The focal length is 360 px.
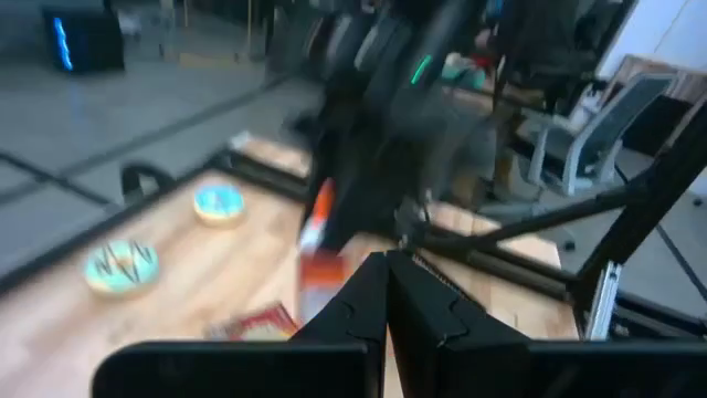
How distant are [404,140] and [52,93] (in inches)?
143.72

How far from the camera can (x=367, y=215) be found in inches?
9.12

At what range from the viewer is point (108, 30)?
3184mm

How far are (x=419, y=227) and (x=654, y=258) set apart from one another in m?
2.891

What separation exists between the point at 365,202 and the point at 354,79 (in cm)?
7.7

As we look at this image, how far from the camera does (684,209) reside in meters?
3.524

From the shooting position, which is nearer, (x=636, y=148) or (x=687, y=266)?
(x=687, y=266)

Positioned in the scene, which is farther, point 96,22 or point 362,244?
point 96,22

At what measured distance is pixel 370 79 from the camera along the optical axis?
21.8cm

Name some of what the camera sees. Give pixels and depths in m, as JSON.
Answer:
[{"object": "bottle", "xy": [318, 221], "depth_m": 0.241}]

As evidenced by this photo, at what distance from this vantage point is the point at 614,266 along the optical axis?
573mm

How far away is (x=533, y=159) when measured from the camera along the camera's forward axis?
203.8 cm

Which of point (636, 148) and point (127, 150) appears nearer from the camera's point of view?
point (127, 150)

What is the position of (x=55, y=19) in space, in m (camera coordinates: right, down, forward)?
(-2.427, -1.482, 2.866)

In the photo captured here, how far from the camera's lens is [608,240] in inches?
22.37

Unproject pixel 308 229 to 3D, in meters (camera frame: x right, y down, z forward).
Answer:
(-0.033, 0.019, 0.248)

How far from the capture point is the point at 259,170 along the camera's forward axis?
0.753 m

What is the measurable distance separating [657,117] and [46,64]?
19.589 ft
